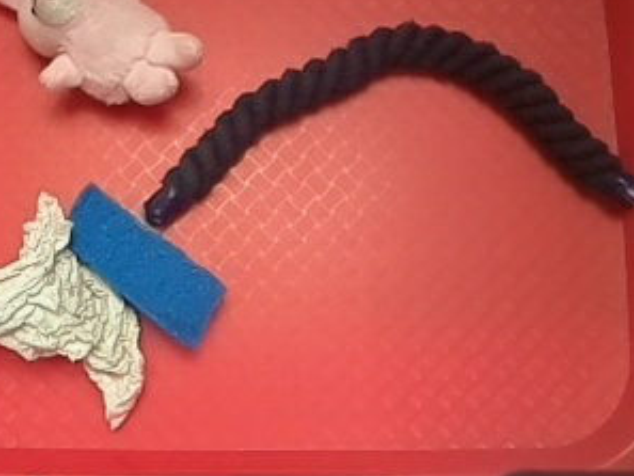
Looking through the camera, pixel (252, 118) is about 12 inches away.
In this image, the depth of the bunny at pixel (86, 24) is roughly 11 inches.
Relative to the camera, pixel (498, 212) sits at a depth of 12 inches.
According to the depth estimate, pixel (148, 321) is 11 inches from the camera.
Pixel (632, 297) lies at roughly 13 inches from the camera.
